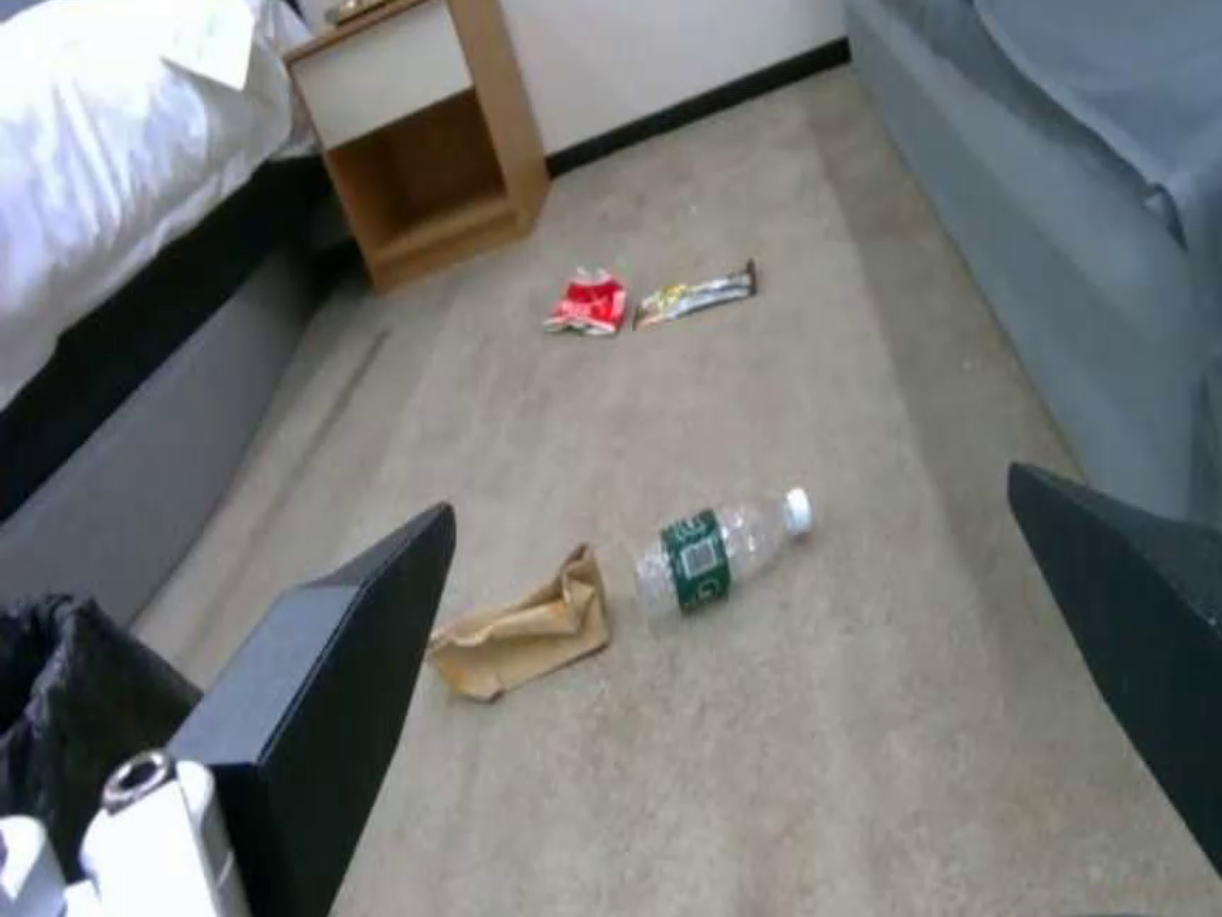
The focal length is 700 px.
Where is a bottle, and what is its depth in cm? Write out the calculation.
Position in the image: (709, 551)
Edge pixels: (638, 588), (810, 506)
Apparent span = √((810 − 638)² + (588 − 506)²) = 191 px
Real span ≈ 17.8 cm
Depth = focal length × real span ÷ apparent span = 700 × 17.8 ÷ 191 = 65.2 cm
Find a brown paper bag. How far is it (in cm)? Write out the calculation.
Position in the image: (488, 654)
Edge pixels: (448, 681), (602, 590)
Apparent span = √((602 − 448)² + (681 − 590)²) = 179 px
Real span ≈ 16.9 cm
Depth = focal length × real span ÷ apparent span = 700 × 16.9 ÷ 179 = 66.1 cm
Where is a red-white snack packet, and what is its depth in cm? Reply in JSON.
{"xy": [591, 307], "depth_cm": 122.0}
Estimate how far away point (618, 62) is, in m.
1.791
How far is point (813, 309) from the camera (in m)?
1.008
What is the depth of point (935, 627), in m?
0.588
